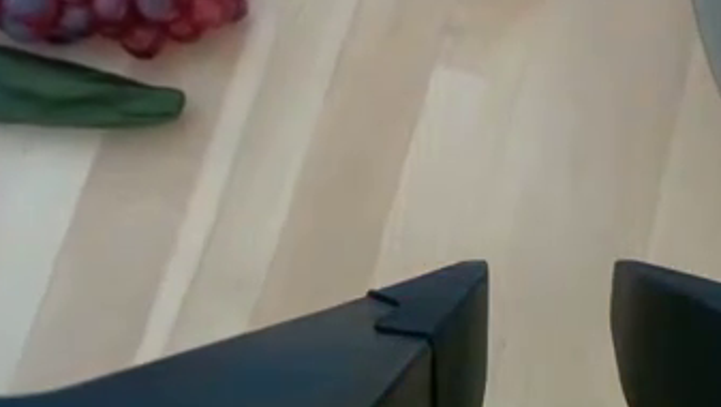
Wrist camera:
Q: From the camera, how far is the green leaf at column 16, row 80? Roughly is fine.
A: approximately 0.33 metres
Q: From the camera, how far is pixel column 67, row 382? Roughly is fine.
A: approximately 0.34 metres
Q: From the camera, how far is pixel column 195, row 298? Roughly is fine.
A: approximately 0.35 metres
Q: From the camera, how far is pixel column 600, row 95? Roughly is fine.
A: approximately 0.37 metres
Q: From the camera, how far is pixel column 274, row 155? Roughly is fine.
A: approximately 0.36 metres
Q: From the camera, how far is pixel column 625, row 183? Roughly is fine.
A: approximately 0.36 metres
